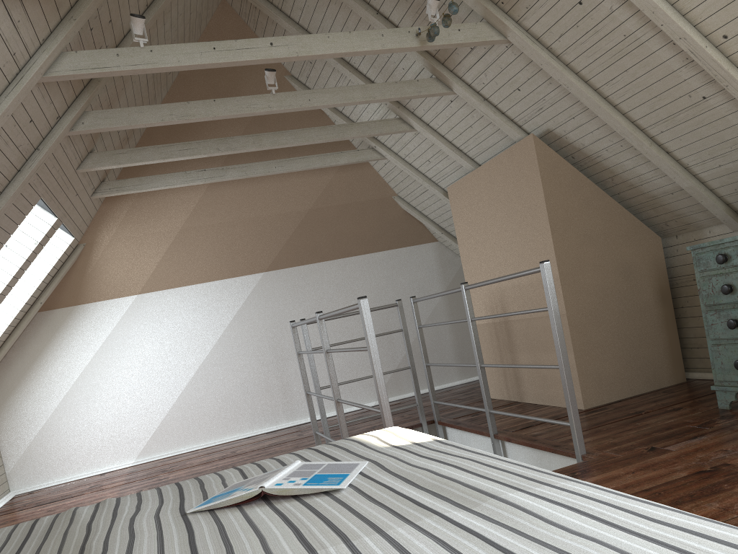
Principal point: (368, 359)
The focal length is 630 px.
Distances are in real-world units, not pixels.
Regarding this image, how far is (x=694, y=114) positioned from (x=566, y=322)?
1.18m

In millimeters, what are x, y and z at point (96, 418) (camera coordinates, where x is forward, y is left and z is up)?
(4867, 2089, -455)

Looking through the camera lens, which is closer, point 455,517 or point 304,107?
point 455,517

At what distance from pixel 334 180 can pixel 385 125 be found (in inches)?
40.0

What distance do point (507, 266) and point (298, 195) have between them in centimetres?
184

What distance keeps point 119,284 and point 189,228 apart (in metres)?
0.69

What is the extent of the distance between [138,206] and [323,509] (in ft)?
13.6

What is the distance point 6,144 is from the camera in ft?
8.41

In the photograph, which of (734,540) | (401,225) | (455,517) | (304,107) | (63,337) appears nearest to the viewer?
(734,540)

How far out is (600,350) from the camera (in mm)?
3560

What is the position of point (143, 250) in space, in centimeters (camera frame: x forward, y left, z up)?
(476, 169, 82)

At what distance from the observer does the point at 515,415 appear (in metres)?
3.12

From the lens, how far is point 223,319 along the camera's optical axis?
5.14 metres

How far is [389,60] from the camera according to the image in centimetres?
365

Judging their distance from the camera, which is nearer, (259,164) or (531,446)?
(531,446)

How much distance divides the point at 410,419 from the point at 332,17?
2.53 meters

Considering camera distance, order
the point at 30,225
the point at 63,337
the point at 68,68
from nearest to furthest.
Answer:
the point at 68,68
the point at 30,225
the point at 63,337

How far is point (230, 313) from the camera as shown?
515 cm

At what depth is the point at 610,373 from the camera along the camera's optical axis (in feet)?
11.7

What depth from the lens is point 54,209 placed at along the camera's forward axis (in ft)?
11.8

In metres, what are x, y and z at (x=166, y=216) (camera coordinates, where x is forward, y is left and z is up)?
(4.67, 1.49, 1.06)

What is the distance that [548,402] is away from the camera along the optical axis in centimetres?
387

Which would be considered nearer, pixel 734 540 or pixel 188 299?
pixel 734 540
